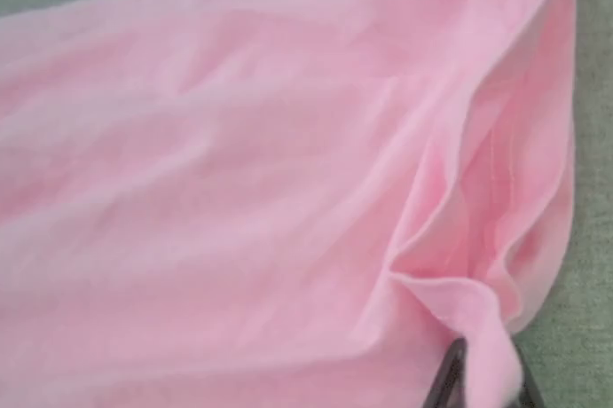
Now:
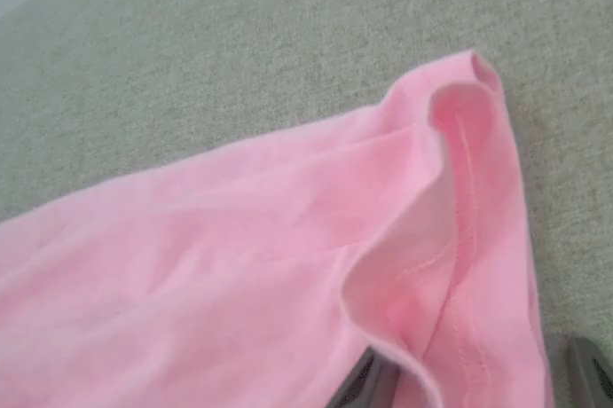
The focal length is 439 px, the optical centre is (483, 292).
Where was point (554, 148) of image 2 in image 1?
[603, 24]
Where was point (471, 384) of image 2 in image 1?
[503, 216]
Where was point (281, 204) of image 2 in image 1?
[327, 23]
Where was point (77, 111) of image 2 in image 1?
out of view
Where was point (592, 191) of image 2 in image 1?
out of view
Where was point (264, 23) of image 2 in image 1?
out of view
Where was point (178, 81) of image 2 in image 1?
out of view
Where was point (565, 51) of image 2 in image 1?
out of view
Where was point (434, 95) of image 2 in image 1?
out of view
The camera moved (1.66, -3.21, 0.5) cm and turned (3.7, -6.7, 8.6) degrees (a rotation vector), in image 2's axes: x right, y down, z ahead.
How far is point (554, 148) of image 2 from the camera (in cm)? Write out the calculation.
Match in image 1: (603, 24)
Lens distortion: small
Corrected for the turn = (603, 24) rotated by (-3.7, 6.7, -8.6) degrees = (614, 35)
Disparity in y = 35 - 148 = -113 px
Pixels from centre = 35 - 292 = -257 px
Depth = (focal length · move down - pixels from centre · move ahead) / disparity = (439 · (-3.21) - (-257) · 0.5) / (-113) = (-1409.19 - (-128.5)) / (-113) = -1280.69 / (-113) = 11.3 cm
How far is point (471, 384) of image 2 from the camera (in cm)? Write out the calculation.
Match in image 1: (503, 216)
Lens distortion: small
Corrected for the turn = (503, 216) rotated by (-3.7, 6.7, -8.6) degrees = (545, 238)
Disparity in y = 238 - 384 = -146 px
Pixels from centre = 238 - 292 = -54 px
Depth = (focal length · move down - pixels from centre · move ahead) / disparity = (439 · (-3.21) - (-54) · 0.5) / (-146) = (-1409.19 - (-27)) / (-146) = -1382.19 / (-146) = 9.5 cm
